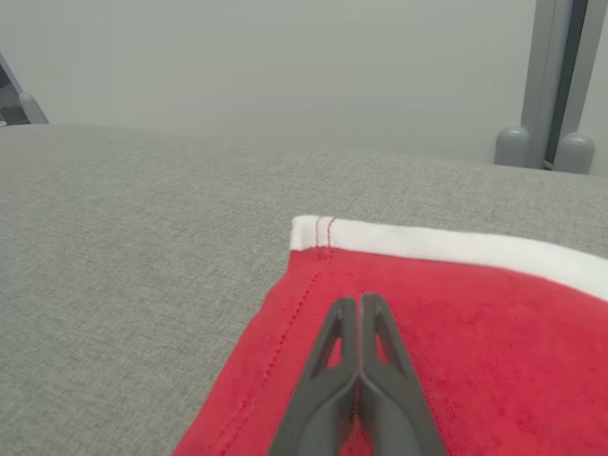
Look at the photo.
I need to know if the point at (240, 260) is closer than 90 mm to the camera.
No
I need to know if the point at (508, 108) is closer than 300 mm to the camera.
No
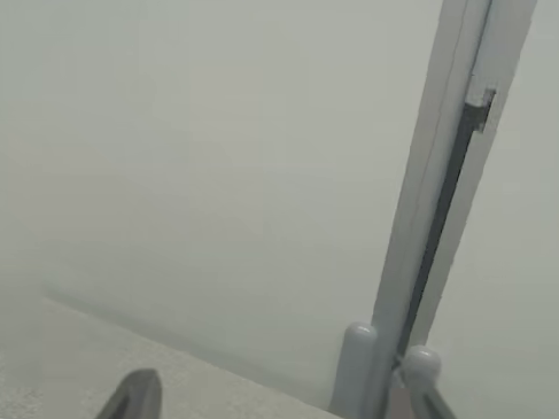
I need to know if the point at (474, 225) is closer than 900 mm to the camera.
Yes
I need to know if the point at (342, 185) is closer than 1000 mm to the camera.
Yes
